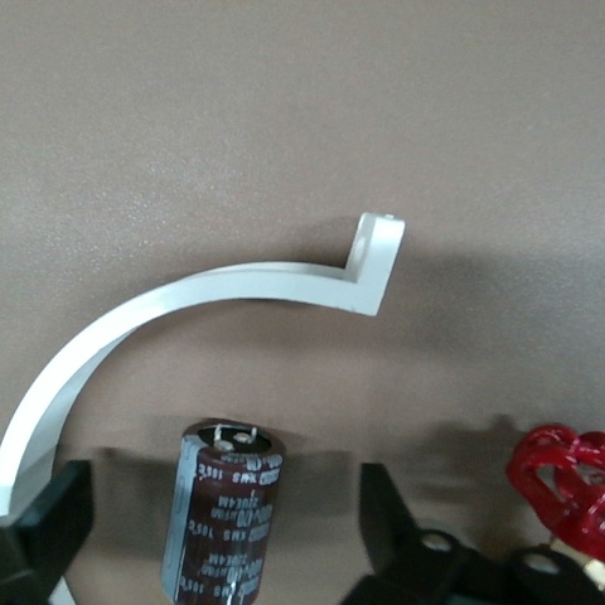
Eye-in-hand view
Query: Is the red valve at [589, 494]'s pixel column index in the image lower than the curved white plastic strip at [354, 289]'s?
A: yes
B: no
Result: B: no
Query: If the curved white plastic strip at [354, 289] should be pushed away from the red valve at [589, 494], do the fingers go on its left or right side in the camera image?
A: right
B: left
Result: A: right
